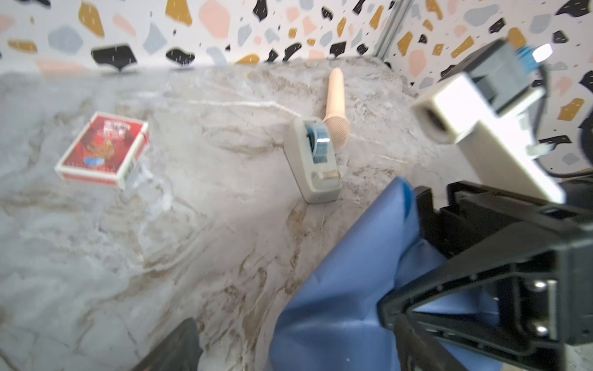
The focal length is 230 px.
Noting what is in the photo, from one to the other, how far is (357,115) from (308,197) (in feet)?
0.813

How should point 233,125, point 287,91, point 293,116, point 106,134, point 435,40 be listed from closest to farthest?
point 106,134
point 233,125
point 293,116
point 287,91
point 435,40

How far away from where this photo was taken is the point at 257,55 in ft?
1.739

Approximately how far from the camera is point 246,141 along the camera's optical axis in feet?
1.178

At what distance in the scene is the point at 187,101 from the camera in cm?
37.8

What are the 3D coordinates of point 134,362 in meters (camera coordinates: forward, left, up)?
(0.183, 0.131, -0.133)

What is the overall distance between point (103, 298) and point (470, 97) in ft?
1.001

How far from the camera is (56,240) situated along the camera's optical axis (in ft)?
0.724

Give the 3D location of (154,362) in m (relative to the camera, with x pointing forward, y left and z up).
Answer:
(0.069, 0.043, -0.050)

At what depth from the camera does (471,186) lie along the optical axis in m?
0.175

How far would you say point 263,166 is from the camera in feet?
1.112

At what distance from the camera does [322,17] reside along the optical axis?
55.9 centimetres

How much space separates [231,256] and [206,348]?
81 millimetres

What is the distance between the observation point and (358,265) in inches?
4.77

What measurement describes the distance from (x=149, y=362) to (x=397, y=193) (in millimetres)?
125

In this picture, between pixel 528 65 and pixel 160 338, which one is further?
pixel 160 338

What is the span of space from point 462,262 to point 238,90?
414mm

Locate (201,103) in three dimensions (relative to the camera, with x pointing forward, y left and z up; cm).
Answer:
(38.4, 15.2, 12.1)

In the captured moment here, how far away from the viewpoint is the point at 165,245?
0.795 ft

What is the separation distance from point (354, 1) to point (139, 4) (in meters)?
0.453

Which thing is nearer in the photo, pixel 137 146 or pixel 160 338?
pixel 160 338

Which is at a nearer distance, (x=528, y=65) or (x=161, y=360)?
(x=161, y=360)

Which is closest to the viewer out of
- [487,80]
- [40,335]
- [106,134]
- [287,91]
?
[487,80]
